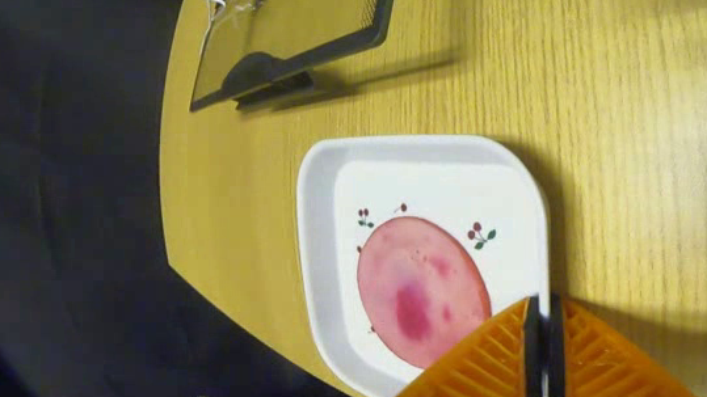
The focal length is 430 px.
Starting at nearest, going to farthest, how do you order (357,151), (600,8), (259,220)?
1. (600,8)
2. (357,151)
3. (259,220)

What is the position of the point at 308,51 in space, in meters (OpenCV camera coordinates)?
(-0.025, -0.073, 0.189)

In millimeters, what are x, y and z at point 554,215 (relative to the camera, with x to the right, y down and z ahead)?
(76, 9, 153)

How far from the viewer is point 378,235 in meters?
0.215

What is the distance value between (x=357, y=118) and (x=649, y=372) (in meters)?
0.201

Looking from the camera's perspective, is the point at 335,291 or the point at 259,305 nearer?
the point at 335,291

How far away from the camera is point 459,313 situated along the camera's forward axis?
0.589 ft

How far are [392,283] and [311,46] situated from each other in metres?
0.132

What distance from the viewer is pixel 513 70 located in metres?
0.158

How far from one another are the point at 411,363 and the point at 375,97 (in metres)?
0.160

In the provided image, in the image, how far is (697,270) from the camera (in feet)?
0.365

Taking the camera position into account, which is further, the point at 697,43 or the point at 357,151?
the point at 357,151

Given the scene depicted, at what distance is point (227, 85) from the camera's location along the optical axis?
0.900ft

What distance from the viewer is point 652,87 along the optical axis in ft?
0.374

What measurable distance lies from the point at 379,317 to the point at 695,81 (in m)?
0.194

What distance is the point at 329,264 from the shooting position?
24.5cm

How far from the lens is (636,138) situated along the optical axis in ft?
0.401

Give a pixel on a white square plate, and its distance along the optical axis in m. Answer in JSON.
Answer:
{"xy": [320, 203], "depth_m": 0.240}
